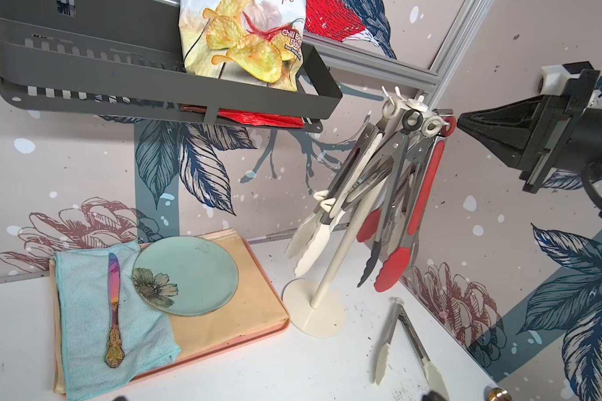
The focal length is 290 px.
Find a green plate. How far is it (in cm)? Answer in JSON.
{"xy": [184, 268], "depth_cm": 59.4}
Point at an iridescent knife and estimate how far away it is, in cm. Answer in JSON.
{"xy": [114, 355], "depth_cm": 43.4}
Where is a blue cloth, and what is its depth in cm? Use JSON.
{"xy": [149, 346], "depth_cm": 43.6}
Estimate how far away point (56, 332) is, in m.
0.432
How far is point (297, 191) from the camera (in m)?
0.798
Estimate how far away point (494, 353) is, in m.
0.685
